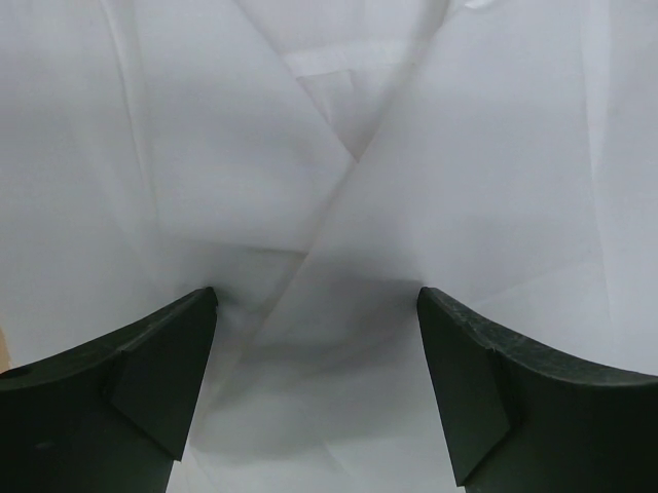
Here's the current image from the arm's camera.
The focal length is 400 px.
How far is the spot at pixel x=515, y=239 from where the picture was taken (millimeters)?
160
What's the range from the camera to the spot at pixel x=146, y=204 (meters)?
0.14
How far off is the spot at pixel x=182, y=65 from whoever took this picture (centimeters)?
13
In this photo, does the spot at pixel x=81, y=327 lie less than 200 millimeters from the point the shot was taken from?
yes
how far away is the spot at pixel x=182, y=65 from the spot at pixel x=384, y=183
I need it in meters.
0.08
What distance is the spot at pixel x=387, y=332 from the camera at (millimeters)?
154
